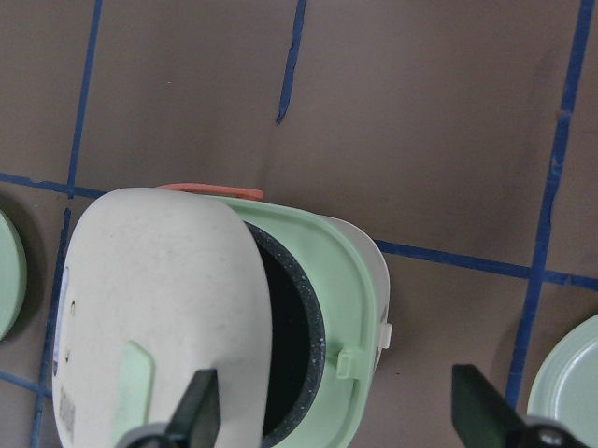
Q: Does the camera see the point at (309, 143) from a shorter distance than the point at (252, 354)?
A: no
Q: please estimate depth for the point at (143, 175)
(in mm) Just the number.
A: 468
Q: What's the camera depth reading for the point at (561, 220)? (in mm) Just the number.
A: 350
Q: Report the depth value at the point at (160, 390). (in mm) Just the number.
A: 147
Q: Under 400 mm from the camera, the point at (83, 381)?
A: yes
